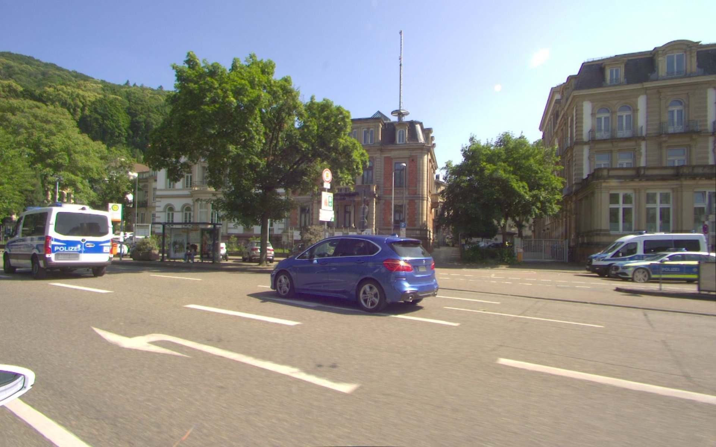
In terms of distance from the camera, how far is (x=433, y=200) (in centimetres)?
4088

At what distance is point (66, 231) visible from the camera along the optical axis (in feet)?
40.0

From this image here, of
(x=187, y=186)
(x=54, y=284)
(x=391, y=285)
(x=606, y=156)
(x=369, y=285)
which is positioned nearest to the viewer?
(x=391, y=285)

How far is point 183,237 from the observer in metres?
22.7

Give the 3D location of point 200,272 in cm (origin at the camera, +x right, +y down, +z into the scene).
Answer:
(-681, 175, 1576)

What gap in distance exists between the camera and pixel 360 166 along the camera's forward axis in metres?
18.1

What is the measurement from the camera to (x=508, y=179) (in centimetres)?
2642

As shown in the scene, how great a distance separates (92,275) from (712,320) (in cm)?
1837

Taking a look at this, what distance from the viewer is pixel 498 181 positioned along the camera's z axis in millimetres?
28722

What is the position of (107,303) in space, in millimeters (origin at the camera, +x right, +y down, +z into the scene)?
(-5315, 1494, 7745)

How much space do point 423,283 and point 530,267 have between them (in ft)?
77.2

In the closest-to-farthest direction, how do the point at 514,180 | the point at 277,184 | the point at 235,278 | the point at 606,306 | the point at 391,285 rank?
the point at 391,285
the point at 606,306
the point at 235,278
the point at 277,184
the point at 514,180

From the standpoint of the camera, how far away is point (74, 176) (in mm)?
51982

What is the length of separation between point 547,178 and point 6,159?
5509 centimetres

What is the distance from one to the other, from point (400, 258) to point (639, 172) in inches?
1105

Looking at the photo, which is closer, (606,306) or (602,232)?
(606,306)

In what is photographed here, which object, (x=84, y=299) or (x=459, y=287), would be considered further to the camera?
(x=459, y=287)

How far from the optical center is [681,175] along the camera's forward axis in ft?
84.6

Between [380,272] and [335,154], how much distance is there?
15.1 metres

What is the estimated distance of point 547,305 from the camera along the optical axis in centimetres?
920

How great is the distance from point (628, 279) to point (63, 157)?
65507mm

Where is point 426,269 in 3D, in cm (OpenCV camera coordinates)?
(135, 74, 728)

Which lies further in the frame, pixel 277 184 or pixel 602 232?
pixel 602 232
